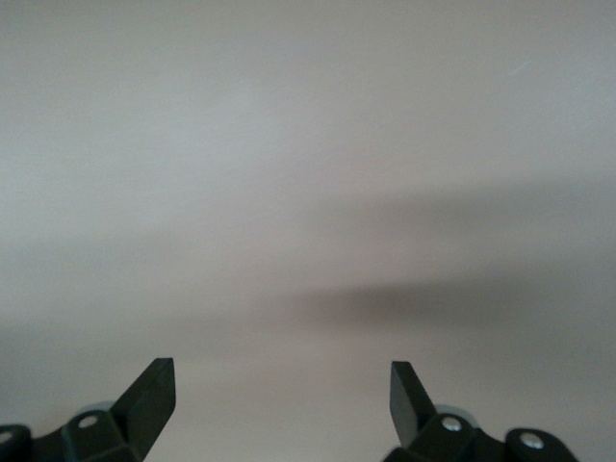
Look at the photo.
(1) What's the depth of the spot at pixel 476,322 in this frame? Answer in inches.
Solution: 11.5
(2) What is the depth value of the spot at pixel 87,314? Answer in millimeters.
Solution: 326
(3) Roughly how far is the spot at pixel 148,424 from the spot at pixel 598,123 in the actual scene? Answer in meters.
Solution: 0.321
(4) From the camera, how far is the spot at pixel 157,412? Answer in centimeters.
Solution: 13.1
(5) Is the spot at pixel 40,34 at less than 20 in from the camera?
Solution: yes
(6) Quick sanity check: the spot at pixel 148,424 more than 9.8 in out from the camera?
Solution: no
